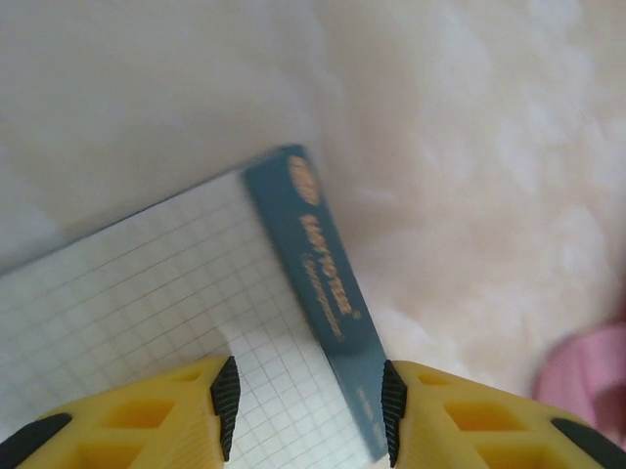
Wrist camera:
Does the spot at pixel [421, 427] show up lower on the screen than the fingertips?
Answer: Yes.
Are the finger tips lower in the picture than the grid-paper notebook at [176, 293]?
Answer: Yes.
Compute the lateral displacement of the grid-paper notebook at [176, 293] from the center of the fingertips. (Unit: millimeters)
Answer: Just about 34 millimeters to the left.
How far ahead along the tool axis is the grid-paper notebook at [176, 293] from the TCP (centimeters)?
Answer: Roughly 1 centimeter.
